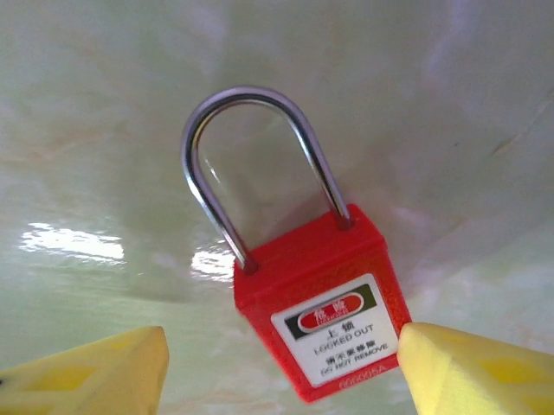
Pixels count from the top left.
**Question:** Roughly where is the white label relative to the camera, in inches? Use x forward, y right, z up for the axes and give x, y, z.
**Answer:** 3.5, 0.6, -1.3

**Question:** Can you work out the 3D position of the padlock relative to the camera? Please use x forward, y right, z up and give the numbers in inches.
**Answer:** 3.3, 0.4, -0.8

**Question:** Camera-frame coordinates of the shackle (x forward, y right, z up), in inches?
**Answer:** 3.0, -0.4, 1.0

